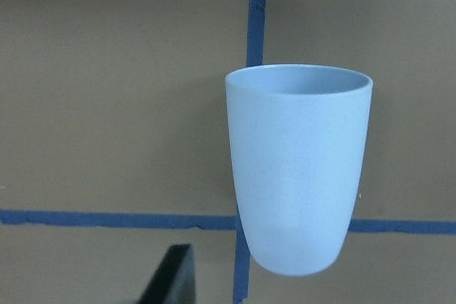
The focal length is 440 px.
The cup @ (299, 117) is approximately 7 cm in width.
